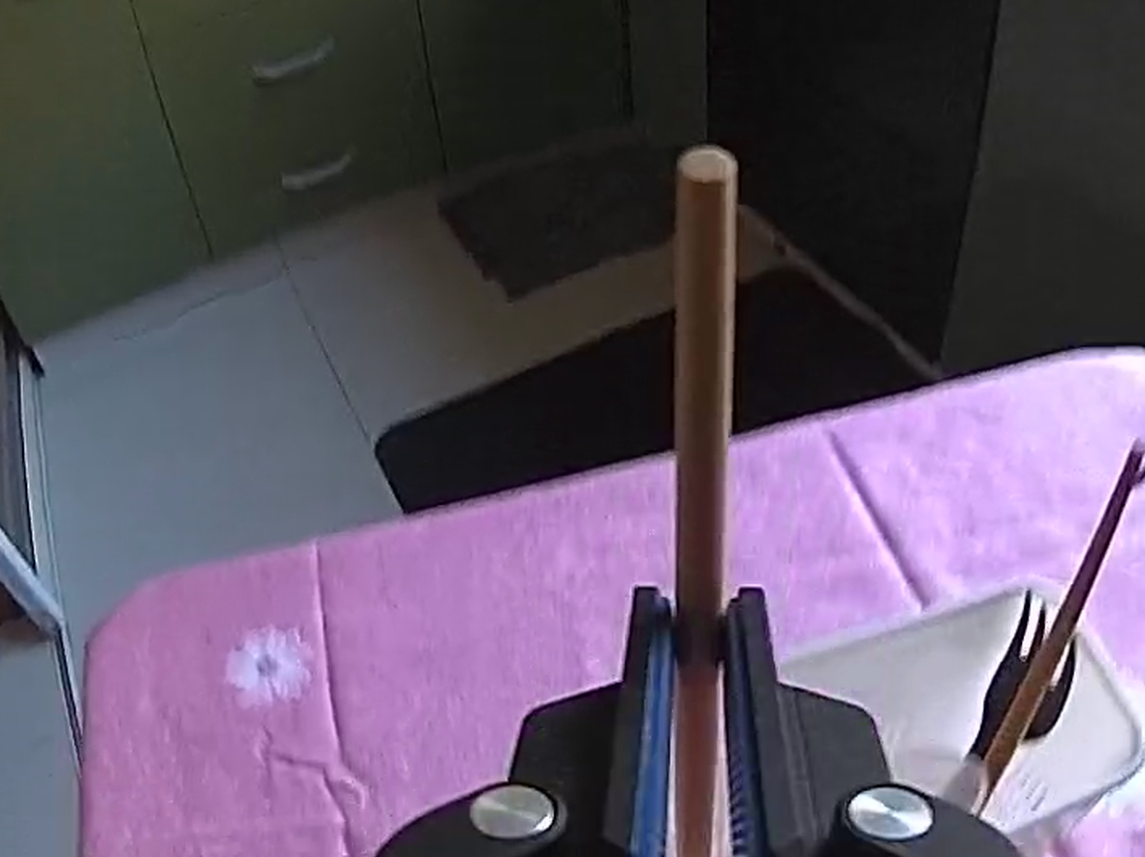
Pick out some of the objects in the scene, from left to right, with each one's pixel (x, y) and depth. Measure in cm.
black floor mat: [528, 228], 183.0 cm
black floor mat: [608, 399], 153.0 cm

